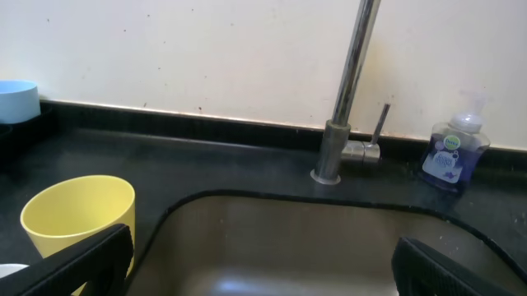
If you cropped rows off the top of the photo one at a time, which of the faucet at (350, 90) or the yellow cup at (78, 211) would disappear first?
the faucet
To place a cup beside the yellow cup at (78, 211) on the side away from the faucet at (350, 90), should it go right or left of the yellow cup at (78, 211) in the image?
left
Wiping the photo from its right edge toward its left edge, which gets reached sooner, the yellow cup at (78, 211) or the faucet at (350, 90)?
the faucet
